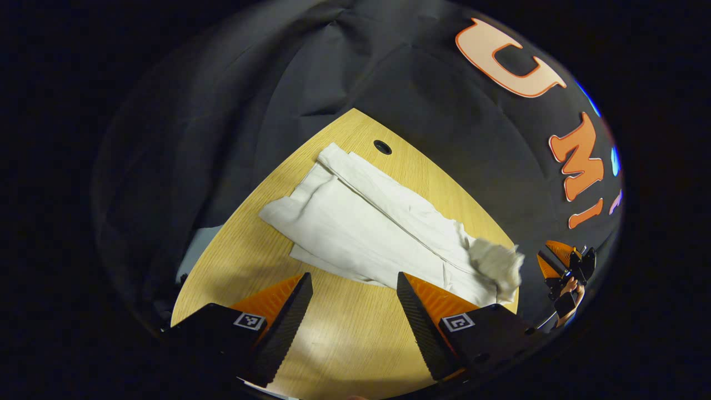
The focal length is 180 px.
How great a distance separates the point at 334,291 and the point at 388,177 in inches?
10.49

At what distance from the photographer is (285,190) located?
225mm

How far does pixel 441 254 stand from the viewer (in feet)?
1.022

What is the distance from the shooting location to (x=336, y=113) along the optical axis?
0.459 meters

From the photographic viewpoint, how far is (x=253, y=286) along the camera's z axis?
14.0cm

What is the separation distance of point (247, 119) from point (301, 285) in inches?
19.40

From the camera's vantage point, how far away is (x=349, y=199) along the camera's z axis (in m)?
0.269

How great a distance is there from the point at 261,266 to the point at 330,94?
0.452m

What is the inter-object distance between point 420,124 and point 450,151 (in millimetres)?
141

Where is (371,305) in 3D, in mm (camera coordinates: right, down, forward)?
(21, 151, 193)

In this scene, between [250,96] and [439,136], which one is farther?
[439,136]

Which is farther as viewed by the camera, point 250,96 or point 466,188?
point 466,188

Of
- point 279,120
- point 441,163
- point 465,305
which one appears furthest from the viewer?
point 441,163

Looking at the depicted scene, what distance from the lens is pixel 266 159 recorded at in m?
0.503

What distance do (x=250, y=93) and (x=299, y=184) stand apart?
1.152ft

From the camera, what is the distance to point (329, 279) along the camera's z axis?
0.623 ft

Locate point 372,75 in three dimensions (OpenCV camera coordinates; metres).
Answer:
(0.048, -0.401, 0.373)

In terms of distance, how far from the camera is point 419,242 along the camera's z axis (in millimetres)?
302

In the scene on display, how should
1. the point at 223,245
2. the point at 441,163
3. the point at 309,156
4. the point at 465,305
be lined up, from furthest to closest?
the point at 441,163 → the point at 309,156 → the point at 223,245 → the point at 465,305

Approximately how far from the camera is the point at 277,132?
1.402ft

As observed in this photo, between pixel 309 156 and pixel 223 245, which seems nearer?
pixel 223 245

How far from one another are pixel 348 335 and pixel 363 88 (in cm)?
61.8

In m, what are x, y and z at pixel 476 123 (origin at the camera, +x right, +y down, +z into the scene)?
(0.348, -0.259, 0.371)
